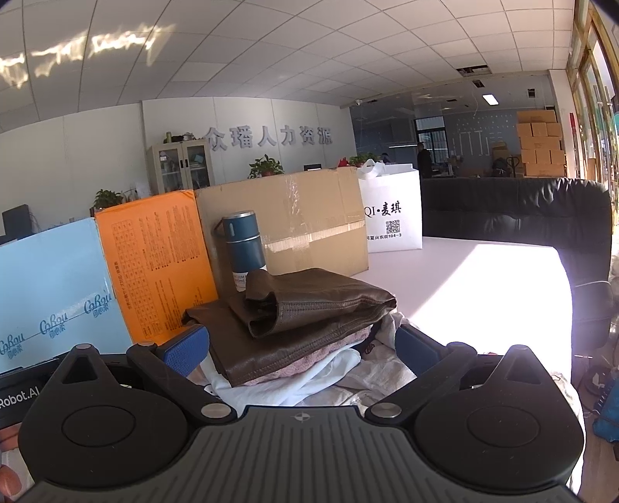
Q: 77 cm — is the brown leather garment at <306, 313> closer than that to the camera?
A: Yes
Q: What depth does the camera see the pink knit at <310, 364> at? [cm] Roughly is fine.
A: Approx. 33 cm
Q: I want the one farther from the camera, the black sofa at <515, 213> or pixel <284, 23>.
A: Pixel <284, 23>
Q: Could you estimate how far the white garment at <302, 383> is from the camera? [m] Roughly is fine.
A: Approx. 0.32 m
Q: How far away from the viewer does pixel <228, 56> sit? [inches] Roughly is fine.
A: Approx. 104 in
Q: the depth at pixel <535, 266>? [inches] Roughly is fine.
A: Approx. 22 in
